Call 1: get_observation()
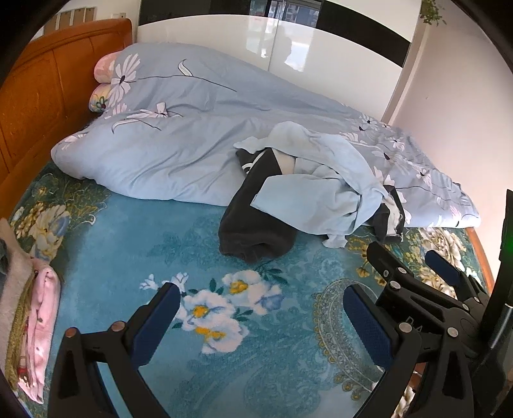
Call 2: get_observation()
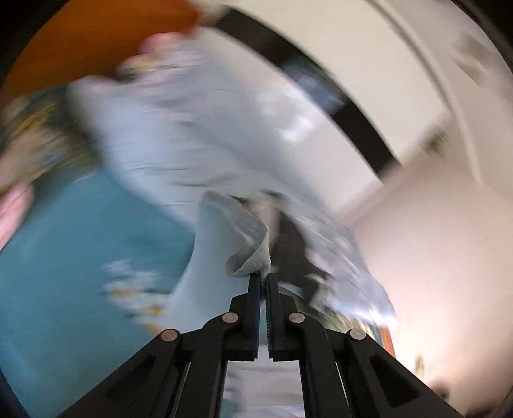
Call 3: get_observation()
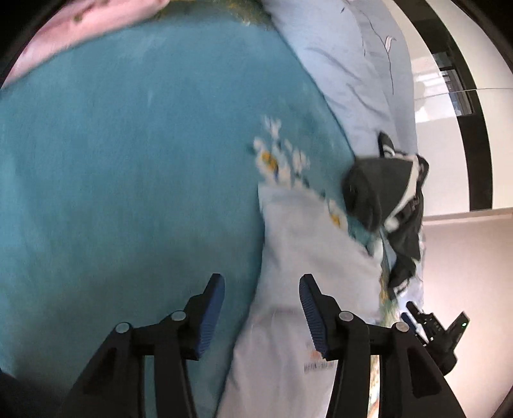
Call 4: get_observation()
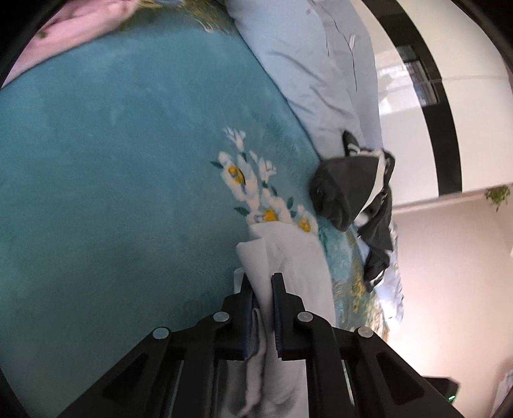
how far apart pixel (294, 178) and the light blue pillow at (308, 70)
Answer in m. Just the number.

0.248

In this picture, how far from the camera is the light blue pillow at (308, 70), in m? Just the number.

0.308

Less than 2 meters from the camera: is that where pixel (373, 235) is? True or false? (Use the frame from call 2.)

False

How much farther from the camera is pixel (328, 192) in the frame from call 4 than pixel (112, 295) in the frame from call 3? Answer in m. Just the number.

0.197

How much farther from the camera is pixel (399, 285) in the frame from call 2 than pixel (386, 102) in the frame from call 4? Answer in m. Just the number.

0.752

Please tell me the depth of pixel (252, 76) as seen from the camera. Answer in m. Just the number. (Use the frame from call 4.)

0.267

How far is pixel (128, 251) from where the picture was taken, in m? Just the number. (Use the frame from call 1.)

0.324

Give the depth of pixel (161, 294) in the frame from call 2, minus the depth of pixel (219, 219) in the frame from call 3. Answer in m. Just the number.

0.133

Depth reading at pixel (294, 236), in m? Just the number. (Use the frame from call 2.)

0.543

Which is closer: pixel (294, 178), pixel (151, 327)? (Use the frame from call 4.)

pixel (151, 327)

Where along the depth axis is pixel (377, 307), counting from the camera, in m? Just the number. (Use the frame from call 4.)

0.649

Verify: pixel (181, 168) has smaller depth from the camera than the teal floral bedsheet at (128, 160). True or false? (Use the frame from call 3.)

False

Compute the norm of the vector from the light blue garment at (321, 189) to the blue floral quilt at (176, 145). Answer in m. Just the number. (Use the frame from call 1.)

0.341

